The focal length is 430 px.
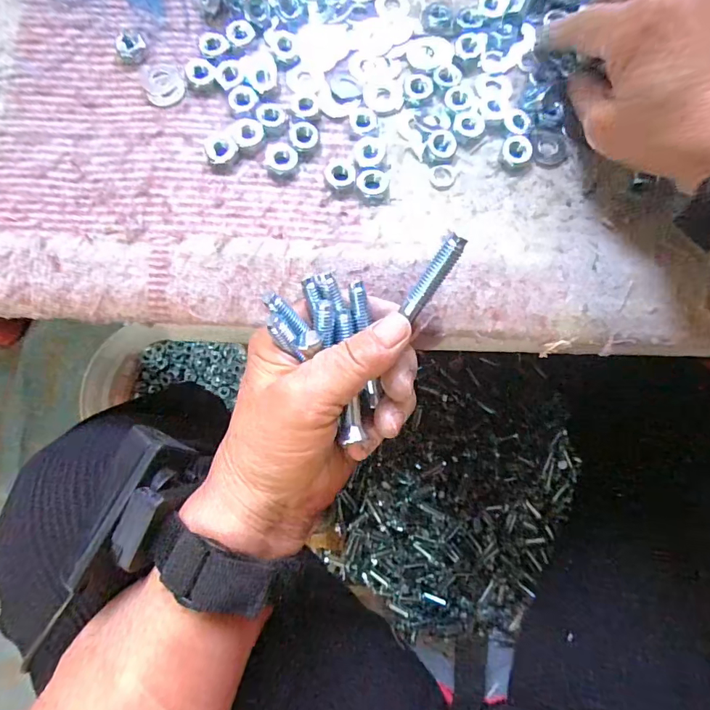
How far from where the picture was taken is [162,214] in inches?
8.81

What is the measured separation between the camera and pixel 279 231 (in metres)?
0.223

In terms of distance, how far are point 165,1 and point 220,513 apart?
28.9 centimetres

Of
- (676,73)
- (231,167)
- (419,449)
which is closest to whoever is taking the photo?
(676,73)

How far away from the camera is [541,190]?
243 millimetres

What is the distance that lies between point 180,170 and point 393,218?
117mm

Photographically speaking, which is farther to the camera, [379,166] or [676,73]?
[379,166]

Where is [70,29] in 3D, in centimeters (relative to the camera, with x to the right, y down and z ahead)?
(-16.4, -18.8, 25.1)

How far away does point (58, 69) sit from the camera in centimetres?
24.7

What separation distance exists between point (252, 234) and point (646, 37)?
194 mm

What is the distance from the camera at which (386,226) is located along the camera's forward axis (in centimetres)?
23.2

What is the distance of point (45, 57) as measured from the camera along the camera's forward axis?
0.813ft

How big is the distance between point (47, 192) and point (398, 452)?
1.593 ft

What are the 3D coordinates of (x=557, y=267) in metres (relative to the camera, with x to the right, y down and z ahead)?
(0.105, -0.046, 0.227)

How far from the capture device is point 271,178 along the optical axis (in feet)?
0.771

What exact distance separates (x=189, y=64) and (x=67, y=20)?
80mm

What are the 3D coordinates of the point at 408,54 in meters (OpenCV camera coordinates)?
(0.031, -0.177, 0.256)

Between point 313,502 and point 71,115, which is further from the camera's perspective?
point 71,115

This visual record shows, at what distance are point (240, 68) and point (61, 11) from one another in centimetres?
11.2

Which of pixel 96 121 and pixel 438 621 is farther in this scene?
pixel 438 621

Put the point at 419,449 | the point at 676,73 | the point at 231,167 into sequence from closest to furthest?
the point at 676,73 → the point at 231,167 → the point at 419,449

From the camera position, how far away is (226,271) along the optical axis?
0.718ft

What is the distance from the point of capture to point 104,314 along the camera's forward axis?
0.221 metres
